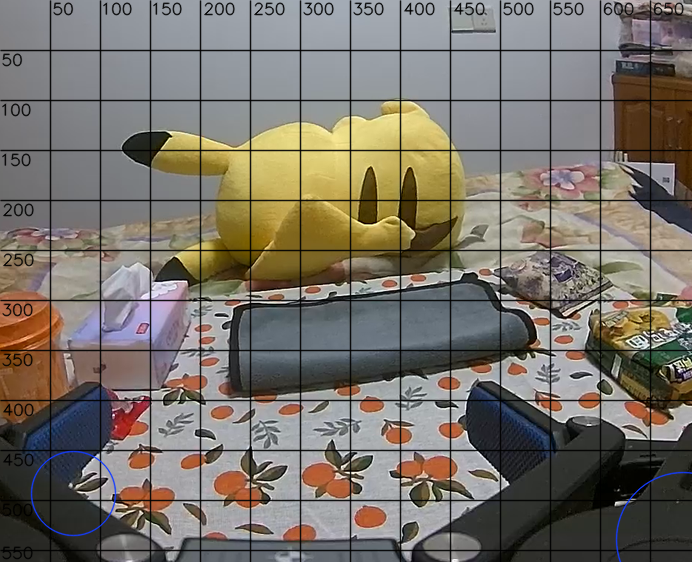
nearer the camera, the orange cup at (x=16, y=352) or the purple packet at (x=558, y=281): the orange cup
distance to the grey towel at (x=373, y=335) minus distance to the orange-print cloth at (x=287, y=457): 15cm
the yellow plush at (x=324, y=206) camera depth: 71cm
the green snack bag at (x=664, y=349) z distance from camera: 43cm
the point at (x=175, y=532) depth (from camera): 33cm
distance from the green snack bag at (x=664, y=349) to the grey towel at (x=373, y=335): 29cm
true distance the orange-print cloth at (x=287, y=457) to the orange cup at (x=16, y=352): 22cm
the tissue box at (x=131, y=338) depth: 49cm
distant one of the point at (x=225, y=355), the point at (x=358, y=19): the point at (x=358, y=19)
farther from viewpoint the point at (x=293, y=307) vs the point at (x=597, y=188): the point at (x=597, y=188)
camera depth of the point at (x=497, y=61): 181cm
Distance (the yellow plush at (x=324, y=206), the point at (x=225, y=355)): 24cm
